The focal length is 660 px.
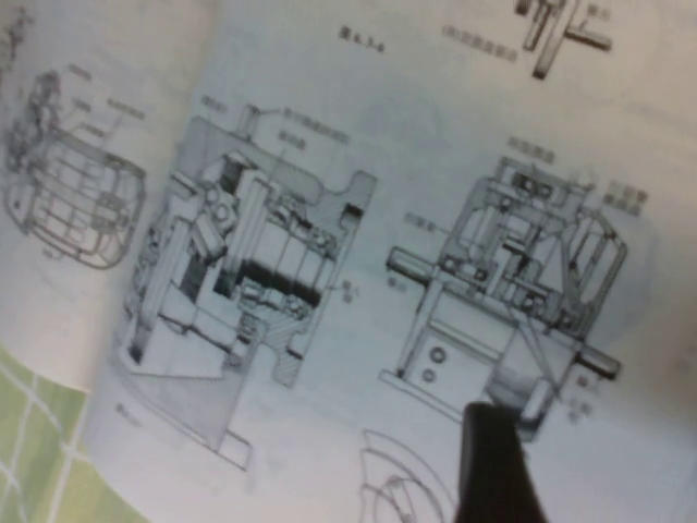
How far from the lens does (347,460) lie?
0.158 meters

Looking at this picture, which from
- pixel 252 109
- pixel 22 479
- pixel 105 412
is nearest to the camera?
pixel 252 109

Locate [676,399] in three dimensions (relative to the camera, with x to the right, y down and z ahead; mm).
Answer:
(62, 23, 125)

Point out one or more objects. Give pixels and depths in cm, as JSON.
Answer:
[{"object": "page", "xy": [328, 163], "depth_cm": 15.9}]

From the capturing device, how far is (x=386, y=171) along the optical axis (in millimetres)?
153

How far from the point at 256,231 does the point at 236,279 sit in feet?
0.045

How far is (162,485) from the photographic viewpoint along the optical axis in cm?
18.2

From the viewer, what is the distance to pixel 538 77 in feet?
0.458

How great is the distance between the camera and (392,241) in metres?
0.153

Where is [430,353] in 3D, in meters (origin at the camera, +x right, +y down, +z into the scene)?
(0.019, 0.018, 0.149)

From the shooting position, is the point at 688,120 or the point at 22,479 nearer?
the point at 688,120

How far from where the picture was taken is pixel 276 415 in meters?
0.166

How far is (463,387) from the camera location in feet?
0.476

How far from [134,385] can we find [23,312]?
65 millimetres

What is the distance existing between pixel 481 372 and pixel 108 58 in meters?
0.147

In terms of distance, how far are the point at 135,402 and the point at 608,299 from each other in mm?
128

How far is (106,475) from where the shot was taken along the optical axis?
19.1 cm

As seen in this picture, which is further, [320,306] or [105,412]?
[105,412]
